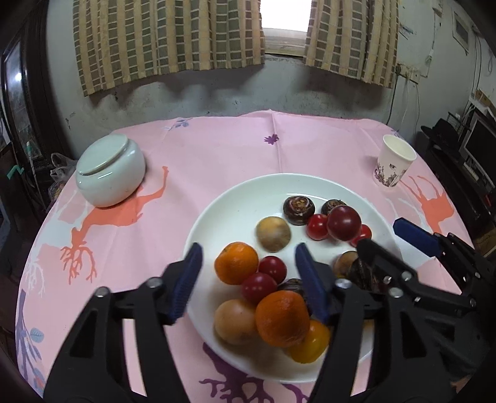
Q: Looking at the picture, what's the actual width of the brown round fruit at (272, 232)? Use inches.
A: 1.6 in
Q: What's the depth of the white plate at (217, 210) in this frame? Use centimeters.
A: 22.9 cm
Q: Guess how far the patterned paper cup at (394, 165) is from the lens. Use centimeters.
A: 24.6 cm
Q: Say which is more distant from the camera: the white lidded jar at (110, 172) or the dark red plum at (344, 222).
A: The white lidded jar
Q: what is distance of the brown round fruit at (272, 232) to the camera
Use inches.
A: 8.2 in
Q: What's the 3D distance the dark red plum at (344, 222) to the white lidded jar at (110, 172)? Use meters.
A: 0.317 m
